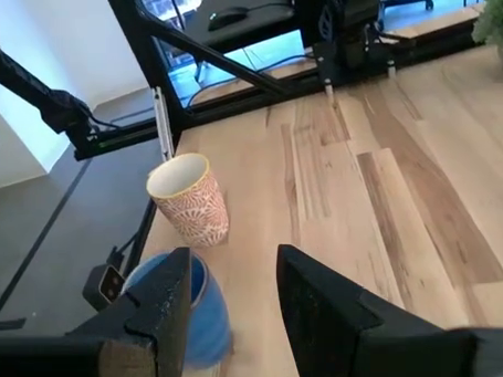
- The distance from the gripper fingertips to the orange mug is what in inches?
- The orange mug is located 12.4 in from the end effector's fingertips.
